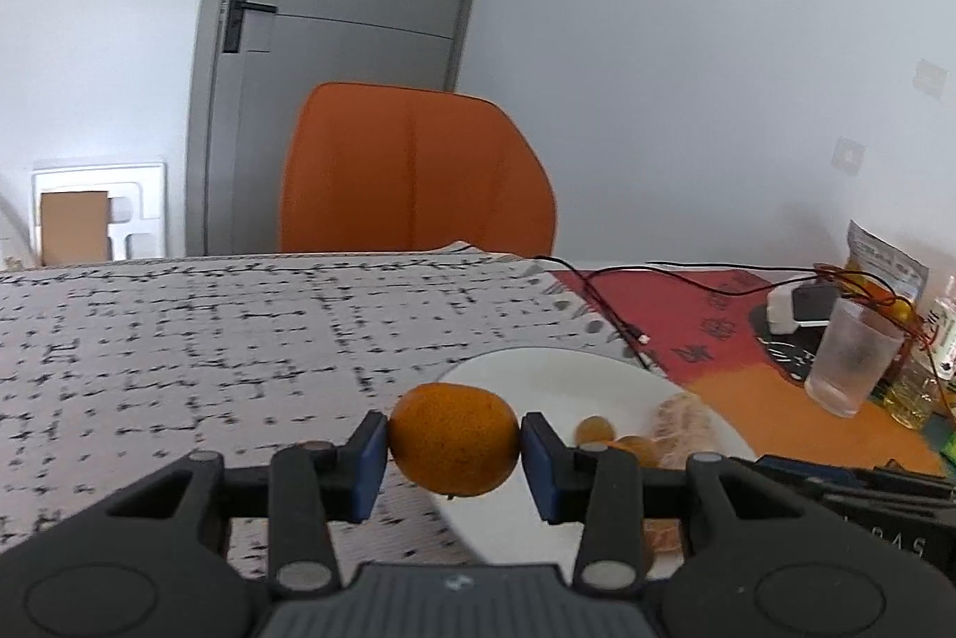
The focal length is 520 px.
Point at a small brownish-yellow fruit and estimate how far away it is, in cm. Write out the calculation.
Pixel: (452, 437)
Edge pixels: (453, 384), (453, 495)
Apparent span = 495 - 384 = 111 px
Real span ≈ 3.0 cm
Depth = focal length * real span / apparent span = 520 * 3.0 / 111 = 14.1 cm
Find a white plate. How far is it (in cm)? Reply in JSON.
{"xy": [568, 387], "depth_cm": 33.7}
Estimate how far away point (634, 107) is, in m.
1.05
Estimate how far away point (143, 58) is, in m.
1.23
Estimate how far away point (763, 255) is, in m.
0.81
